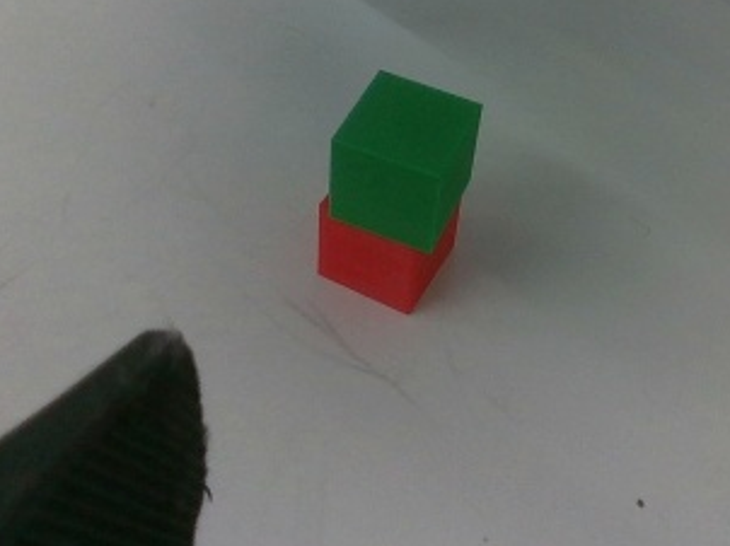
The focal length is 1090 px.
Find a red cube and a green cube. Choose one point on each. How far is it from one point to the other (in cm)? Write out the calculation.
Red cube: pixel (368, 262), depth ~ 50.8 cm
Green cube: pixel (407, 138), depth ~ 46.7 cm
Offset across the image ~ 6.1 cm
Depth offset = 50.8 - 46.7 = 4.1 cm
Straight-line distance = sqrt(offset across the image**2 + depth offset**2) = sqrt(6.1**2 + 4.1**2) = 7.3 cm
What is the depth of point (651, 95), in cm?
65.9
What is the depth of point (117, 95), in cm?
60.0
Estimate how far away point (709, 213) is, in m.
0.592
